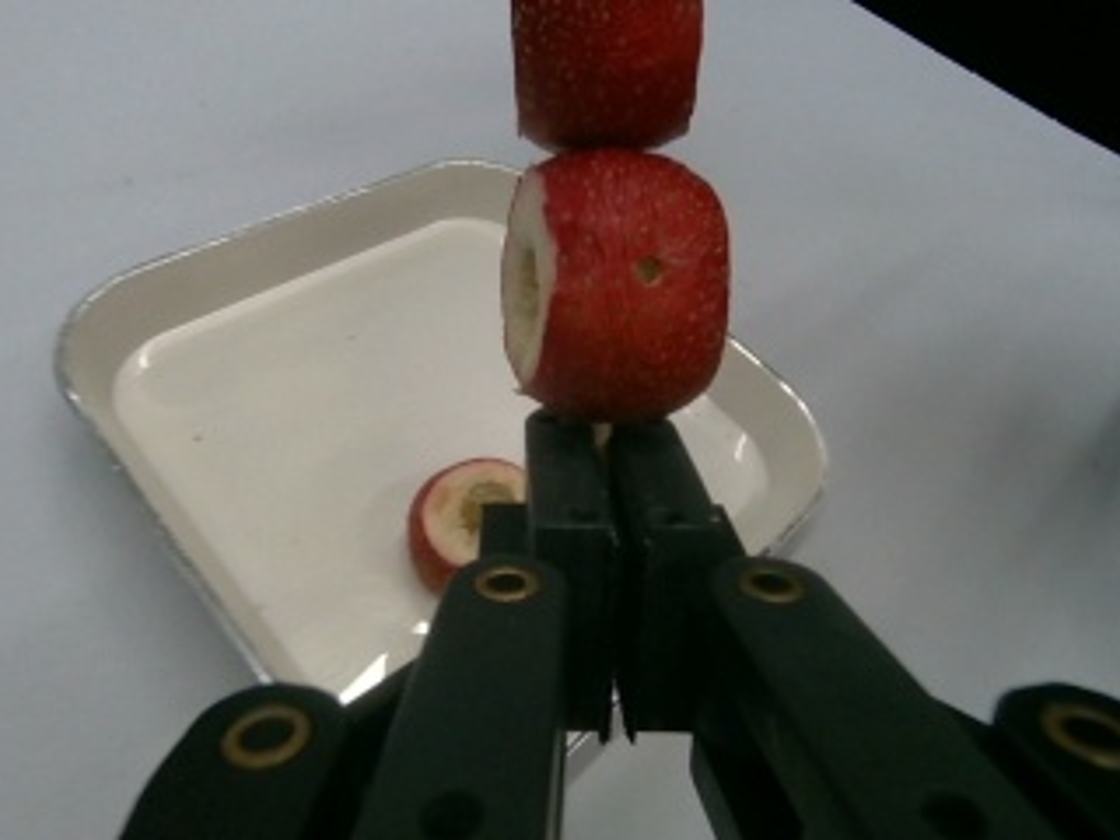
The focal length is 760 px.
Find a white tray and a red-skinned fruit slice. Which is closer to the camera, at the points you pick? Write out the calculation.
White tray: at (285, 376), depth ≈ 19.6 cm
Red-skinned fruit slice: at (474, 481), depth ≈ 16.6 cm
Compare the depths: 16.6 < 19.6
Answer: red-skinned fruit slice
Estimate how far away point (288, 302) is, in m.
0.21
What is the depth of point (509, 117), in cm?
29.5
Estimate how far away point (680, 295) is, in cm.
7.8
